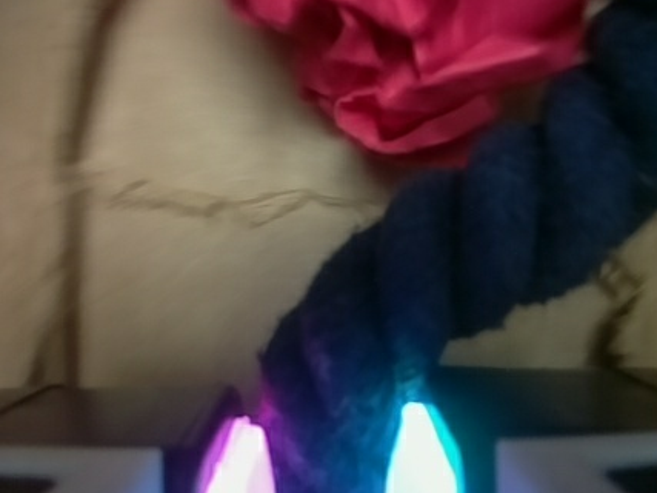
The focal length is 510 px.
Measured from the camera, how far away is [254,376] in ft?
0.320

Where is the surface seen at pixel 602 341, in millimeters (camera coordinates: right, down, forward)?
(56, 19, 104)

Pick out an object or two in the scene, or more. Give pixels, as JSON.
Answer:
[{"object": "blue rope", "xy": [503, 230]}]

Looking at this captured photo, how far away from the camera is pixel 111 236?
0.302 ft

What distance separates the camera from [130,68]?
0.295 ft

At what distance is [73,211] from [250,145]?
0.035 metres

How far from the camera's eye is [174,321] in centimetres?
9.5

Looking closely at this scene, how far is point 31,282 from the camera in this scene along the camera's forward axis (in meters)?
0.091

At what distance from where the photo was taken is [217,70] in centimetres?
9.2

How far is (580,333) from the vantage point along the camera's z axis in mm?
104

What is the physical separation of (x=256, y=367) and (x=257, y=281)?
17 millimetres

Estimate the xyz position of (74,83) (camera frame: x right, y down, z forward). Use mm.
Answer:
(-46, -29, 88)

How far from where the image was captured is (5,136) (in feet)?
0.288

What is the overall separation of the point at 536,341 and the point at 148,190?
0.081 m
